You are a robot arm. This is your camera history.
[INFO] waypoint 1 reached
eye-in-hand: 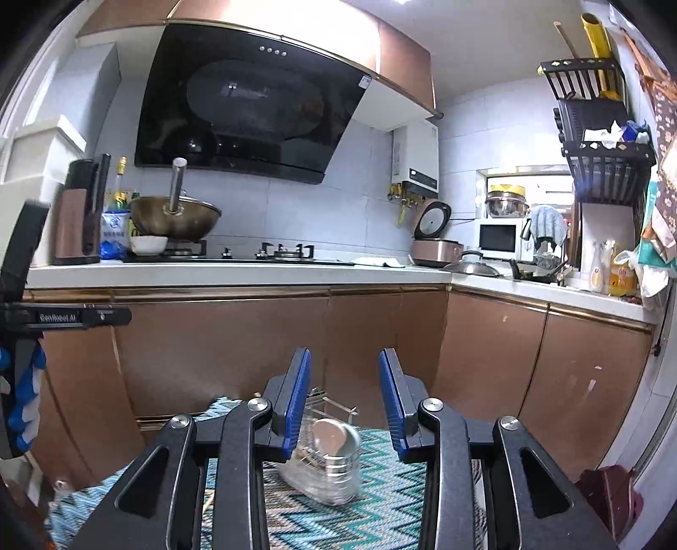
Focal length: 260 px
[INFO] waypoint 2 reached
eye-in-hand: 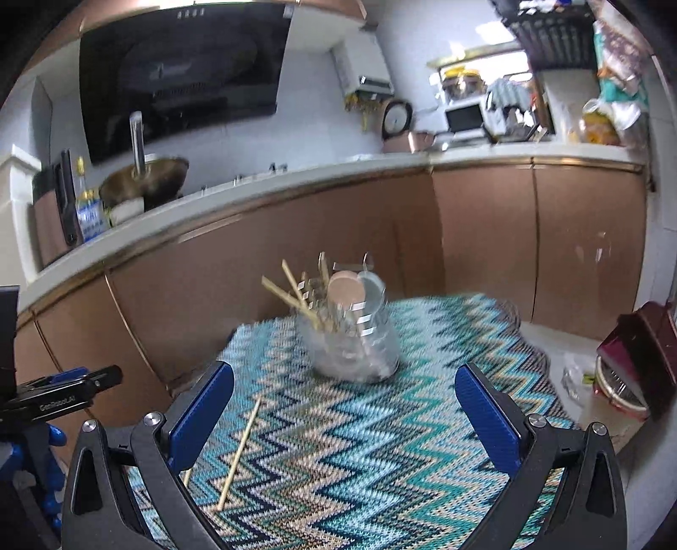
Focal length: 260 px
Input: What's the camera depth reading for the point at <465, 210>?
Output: 946 mm
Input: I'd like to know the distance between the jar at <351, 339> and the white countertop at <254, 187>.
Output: 445 mm
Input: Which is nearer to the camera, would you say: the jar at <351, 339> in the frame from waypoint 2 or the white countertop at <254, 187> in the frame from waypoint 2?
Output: The jar
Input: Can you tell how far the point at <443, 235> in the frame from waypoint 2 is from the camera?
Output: 1083 mm
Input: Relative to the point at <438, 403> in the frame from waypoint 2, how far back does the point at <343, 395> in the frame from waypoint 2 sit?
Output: 55 mm
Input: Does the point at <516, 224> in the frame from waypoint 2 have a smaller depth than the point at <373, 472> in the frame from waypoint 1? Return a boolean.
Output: False
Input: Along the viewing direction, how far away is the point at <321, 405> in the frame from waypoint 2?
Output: 335 mm
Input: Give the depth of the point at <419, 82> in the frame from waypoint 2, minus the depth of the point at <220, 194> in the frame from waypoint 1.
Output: 251 mm
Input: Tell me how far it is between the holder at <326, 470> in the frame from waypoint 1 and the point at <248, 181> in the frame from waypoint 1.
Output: 1133 mm
